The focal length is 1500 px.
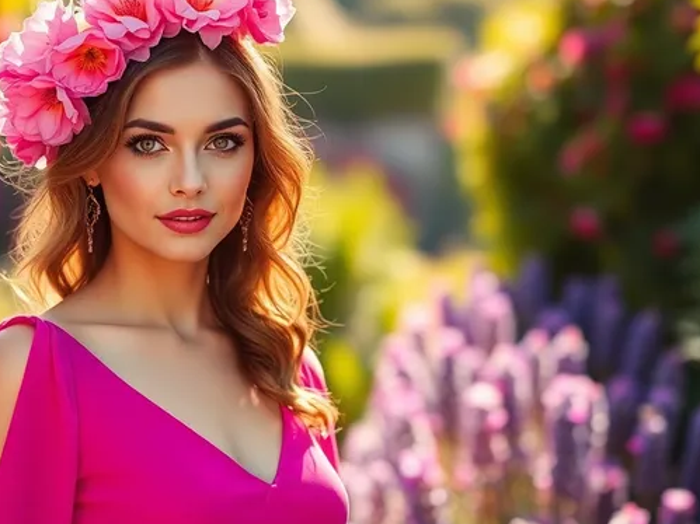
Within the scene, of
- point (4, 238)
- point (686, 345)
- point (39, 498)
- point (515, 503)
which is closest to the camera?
point (39, 498)

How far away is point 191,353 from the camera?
97.6 inches

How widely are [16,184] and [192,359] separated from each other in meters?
0.46

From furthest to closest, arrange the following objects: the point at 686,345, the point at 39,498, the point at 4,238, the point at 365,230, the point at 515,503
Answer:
the point at 4,238 > the point at 365,230 > the point at 686,345 > the point at 515,503 > the point at 39,498

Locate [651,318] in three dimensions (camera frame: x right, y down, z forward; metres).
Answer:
(0.95, 0.18, 4.77)

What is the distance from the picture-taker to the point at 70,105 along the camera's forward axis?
2259mm

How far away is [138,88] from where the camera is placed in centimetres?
229

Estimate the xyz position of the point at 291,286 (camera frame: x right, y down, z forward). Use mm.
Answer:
(-108, 45, 2727)

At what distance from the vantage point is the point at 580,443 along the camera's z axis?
3683 mm

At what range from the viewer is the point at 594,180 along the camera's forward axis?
591 cm

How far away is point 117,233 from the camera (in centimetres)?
243

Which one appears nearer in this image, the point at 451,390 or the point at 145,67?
the point at 145,67

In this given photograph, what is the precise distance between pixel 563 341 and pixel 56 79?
2.30 m

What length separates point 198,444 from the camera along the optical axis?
2.29m

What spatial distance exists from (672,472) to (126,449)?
2.23 m

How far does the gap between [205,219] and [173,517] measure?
1.55ft

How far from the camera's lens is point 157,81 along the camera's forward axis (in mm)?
2300

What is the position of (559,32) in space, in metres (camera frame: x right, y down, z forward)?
(0.85, -0.94, 6.17)

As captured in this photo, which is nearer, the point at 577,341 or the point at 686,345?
the point at 577,341

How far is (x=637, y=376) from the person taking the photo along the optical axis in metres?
4.67

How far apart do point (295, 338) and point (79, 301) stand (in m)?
0.46

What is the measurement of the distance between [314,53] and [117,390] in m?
18.0

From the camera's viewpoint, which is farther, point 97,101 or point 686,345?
point 686,345
